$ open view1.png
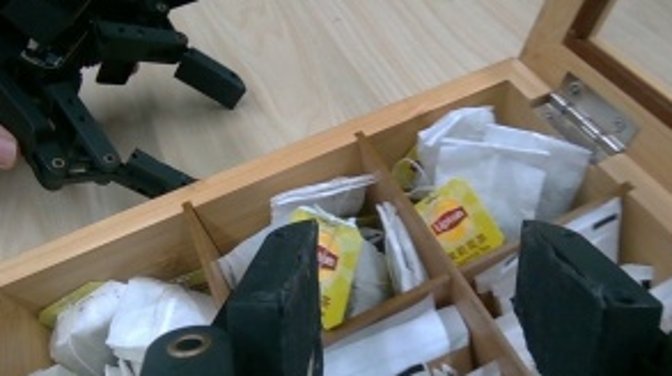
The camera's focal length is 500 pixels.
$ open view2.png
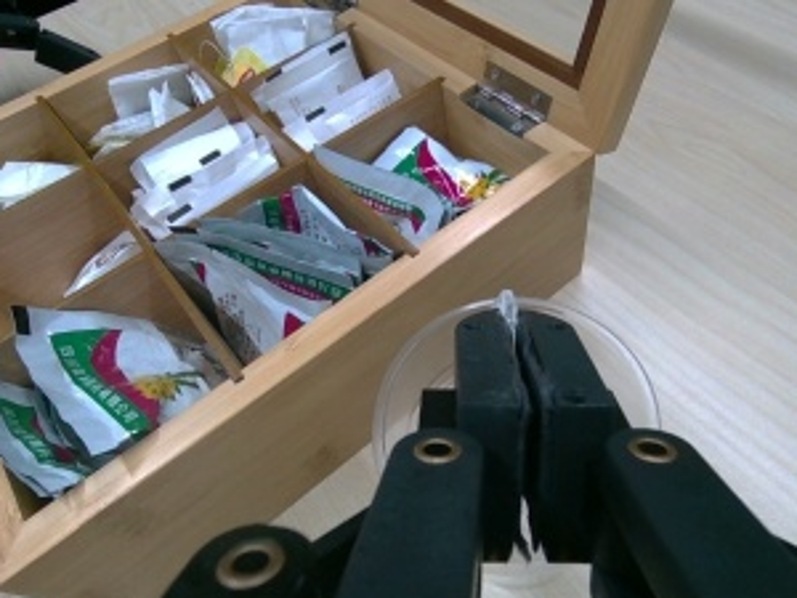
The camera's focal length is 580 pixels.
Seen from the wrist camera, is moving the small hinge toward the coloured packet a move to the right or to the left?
left
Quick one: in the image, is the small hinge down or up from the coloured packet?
up
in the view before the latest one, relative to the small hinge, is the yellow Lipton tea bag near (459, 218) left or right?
left
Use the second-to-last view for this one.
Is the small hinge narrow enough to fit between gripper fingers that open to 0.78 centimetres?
no
